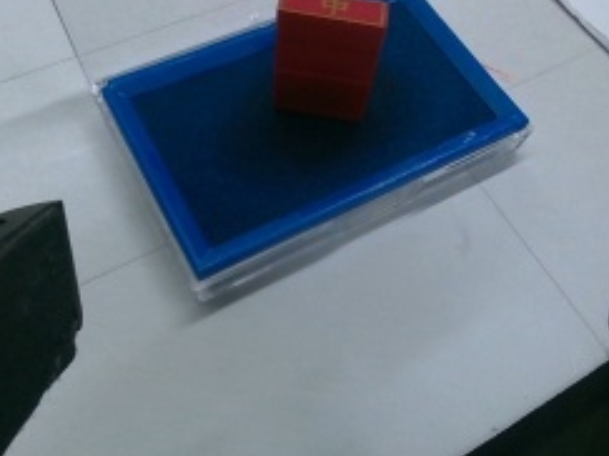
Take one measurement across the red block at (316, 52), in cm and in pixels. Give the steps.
True size ~ 3.1 cm
Opposite edges: (278, 46), (376, 63)
Size in the image = sqrt((376 - 278)**2 + (63 - 46)**2) = 99 px
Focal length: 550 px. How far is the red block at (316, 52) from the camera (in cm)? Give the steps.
Depth = focal length * true size / size in the image = 550 * 3.1 / 99 = 17.2 cm
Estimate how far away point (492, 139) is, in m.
0.195
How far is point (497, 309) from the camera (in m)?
0.185
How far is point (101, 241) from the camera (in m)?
0.184
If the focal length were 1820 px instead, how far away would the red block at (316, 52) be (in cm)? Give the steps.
Depth = focal length * true size / size in the image = 1820 * 3.1 / 99 = 57.0 cm
